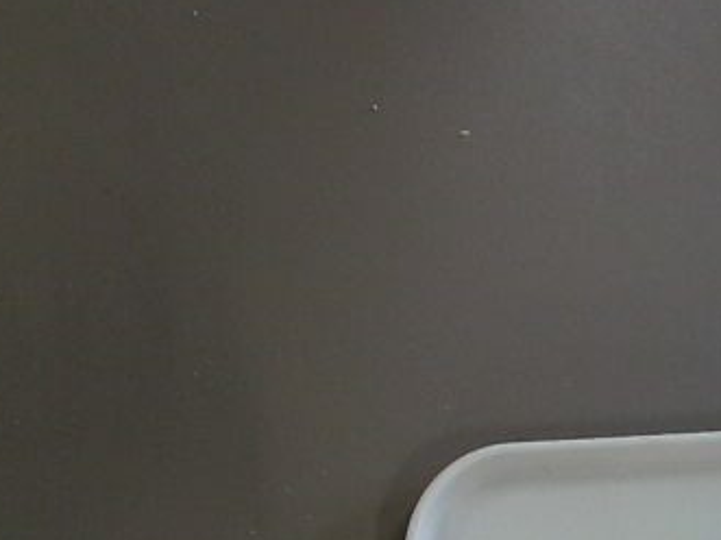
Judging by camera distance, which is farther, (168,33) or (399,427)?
(168,33)

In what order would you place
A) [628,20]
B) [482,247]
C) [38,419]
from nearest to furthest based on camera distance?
[38,419], [482,247], [628,20]

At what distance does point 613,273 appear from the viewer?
13.32 inches

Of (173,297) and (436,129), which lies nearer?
(173,297)

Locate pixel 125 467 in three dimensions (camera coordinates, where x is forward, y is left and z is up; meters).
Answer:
(0.308, 0.070, -0.059)

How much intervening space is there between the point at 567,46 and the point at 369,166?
8.6 centimetres

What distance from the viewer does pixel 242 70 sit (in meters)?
0.351

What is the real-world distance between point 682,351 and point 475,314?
0.071 metres

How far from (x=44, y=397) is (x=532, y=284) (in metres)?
0.157

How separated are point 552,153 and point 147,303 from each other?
0.144m

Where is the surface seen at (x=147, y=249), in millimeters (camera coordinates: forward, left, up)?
(330, 67, 6)

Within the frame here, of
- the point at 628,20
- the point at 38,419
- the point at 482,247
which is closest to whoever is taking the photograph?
the point at 38,419

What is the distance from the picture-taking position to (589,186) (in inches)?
13.68

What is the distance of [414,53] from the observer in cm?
35.8

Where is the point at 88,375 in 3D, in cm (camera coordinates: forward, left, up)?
(31.6, 8.3, -3.2)

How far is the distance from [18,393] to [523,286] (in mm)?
161

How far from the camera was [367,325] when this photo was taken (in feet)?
1.073

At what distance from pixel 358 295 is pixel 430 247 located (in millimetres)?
29

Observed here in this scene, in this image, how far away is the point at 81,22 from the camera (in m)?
0.352

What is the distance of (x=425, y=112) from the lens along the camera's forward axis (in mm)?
351

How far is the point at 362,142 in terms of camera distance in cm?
34.6

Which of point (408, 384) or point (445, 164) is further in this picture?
point (445, 164)

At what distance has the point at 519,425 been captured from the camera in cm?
32.0
